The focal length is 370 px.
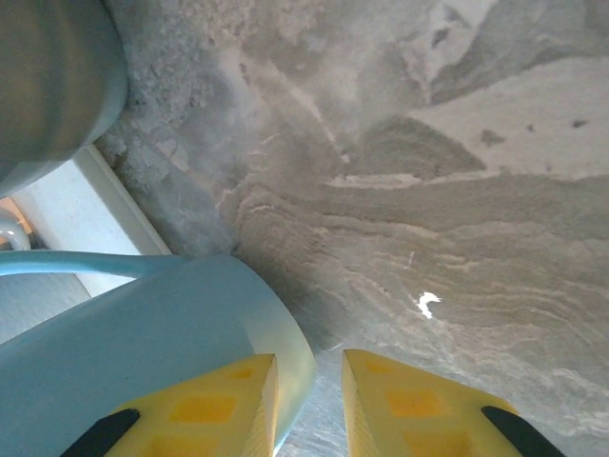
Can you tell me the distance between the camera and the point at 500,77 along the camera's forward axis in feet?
0.204

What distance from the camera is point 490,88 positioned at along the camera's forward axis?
6.4 cm

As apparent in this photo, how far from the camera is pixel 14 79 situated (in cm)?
9.1

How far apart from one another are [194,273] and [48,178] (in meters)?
0.167

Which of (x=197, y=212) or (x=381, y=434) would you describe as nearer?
(x=381, y=434)

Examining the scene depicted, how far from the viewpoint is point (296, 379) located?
11.2 cm

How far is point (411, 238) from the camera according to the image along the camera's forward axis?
0.089m

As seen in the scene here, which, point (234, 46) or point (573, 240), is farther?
point (234, 46)

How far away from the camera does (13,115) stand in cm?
9.4

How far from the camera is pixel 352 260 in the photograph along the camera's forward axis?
10.5 cm

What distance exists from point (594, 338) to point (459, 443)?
39 millimetres

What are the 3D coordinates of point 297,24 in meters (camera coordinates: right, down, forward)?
(-0.002, -0.044, 0.079)

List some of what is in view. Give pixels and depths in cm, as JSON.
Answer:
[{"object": "grey-blue rounded wall", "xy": [48, 86], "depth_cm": 9.9}]

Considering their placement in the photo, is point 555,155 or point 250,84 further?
point 250,84

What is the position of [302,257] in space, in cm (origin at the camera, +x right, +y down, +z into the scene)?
(-0.1, 0.9, 11.7)

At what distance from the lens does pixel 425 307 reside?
97 millimetres

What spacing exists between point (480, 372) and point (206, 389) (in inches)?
2.76

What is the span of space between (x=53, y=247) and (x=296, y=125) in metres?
0.287
